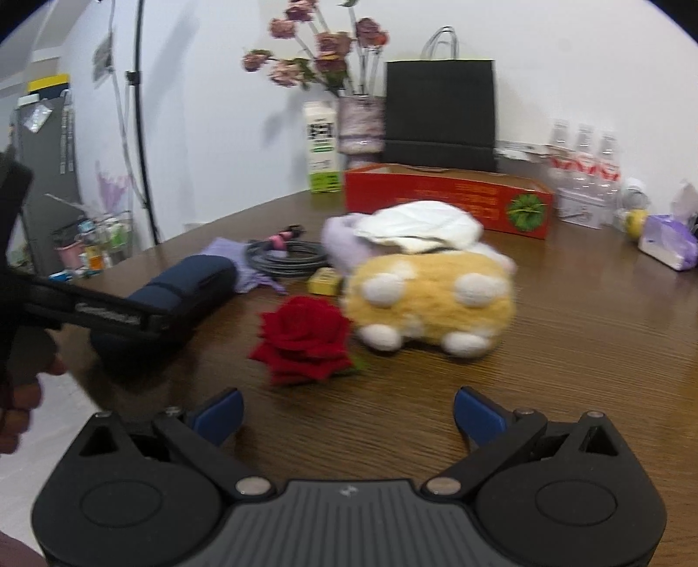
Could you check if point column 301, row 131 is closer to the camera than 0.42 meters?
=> no
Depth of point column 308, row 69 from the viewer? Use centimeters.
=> 63.7 centimeters
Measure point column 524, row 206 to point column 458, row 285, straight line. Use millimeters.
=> 336 millimeters
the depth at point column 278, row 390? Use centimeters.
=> 17.7 centimeters
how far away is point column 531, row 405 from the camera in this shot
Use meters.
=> 0.155 meters
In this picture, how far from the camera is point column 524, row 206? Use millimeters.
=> 403 millimeters
